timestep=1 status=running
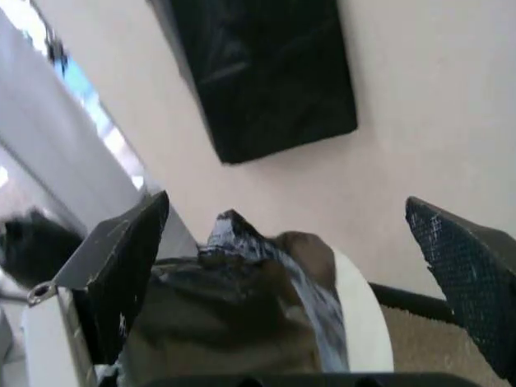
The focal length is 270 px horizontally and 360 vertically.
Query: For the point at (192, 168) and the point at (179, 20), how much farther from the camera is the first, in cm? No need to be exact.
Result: 34 centimetres
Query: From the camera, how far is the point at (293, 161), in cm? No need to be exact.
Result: 51 centimetres
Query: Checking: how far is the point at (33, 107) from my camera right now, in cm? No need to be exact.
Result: 112 centimetres
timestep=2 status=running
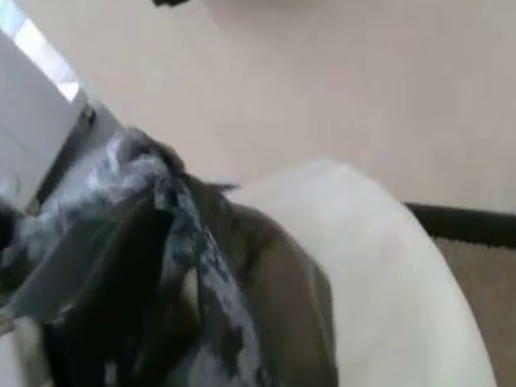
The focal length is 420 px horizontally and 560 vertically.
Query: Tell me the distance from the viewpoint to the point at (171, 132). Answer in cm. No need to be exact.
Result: 78 centimetres
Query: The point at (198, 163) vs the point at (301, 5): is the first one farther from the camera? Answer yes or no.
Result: yes
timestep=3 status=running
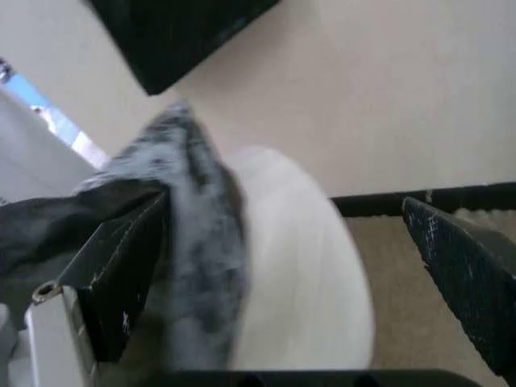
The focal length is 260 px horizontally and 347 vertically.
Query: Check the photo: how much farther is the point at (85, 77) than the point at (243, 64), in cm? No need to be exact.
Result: 14 centimetres
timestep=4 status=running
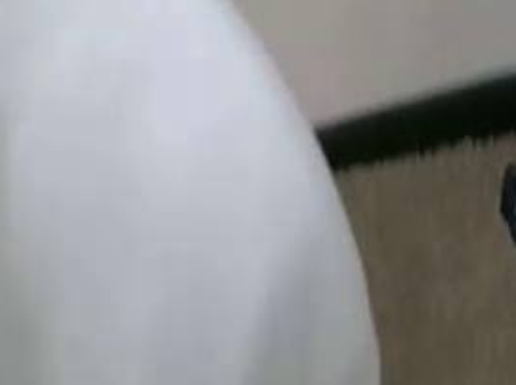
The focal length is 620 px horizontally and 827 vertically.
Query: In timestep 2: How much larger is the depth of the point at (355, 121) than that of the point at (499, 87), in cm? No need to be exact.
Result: 14 centimetres
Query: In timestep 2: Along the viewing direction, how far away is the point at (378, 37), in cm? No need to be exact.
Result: 40 centimetres
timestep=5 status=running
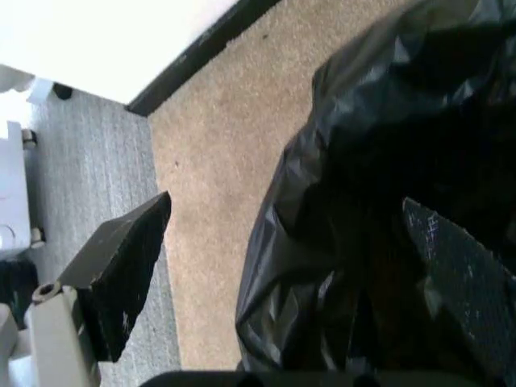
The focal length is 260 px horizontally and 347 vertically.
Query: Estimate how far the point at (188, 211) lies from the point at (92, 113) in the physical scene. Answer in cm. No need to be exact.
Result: 47 centimetres
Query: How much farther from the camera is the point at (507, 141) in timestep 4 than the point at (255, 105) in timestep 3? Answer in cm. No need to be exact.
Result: 10 centimetres
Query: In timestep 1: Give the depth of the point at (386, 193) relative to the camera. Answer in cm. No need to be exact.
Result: 45 centimetres
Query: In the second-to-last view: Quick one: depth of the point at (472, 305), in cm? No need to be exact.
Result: 53 centimetres
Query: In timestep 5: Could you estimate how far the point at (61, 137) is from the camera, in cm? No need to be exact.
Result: 89 centimetres
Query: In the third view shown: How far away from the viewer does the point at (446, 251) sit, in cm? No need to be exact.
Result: 9 centimetres
